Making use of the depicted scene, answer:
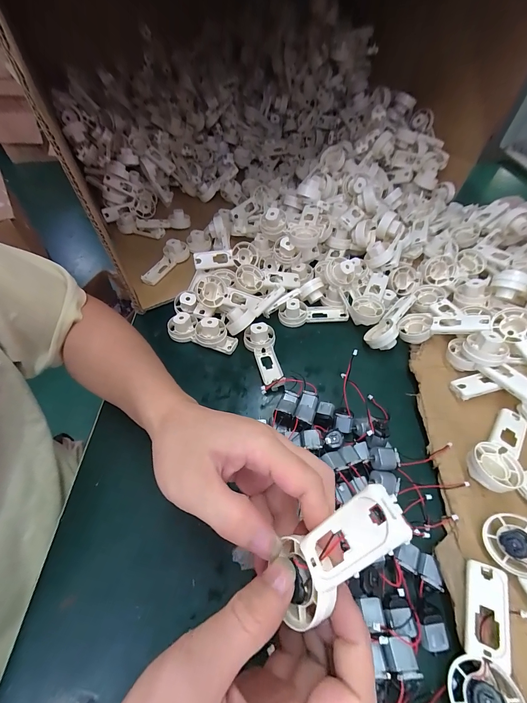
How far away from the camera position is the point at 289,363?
0.37m

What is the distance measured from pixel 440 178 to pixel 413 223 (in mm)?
188

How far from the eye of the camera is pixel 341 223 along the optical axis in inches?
16.71

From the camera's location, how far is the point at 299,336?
15.53 inches

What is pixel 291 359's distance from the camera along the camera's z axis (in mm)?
370

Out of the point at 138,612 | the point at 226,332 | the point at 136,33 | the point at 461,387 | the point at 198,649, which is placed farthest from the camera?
the point at 136,33

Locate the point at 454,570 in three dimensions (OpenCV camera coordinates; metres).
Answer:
(0.149, 0.170, 0.229)

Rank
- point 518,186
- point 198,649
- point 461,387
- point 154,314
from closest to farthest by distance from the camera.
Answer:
point 198,649 → point 461,387 → point 154,314 → point 518,186

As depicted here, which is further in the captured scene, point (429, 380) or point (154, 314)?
point (154, 314)

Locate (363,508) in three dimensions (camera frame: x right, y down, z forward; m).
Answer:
(0.044, 0.069, 0.130)

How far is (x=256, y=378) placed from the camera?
1.135ft

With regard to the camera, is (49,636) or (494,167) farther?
(494,167)

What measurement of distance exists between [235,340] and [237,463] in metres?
0.22

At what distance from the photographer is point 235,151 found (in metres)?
0.67

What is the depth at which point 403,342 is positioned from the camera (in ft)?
1.21

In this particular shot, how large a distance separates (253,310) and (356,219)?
0.22 metres

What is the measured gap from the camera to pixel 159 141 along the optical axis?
0.58m

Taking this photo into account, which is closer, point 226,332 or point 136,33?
point 226,332

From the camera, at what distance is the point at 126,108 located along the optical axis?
0.62 m

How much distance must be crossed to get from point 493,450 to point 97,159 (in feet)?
2.35

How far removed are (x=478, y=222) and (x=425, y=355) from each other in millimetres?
280

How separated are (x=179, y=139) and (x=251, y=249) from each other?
38.0 cm

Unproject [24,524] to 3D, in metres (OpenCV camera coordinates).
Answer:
(-0.240, 0.174, 0.297)
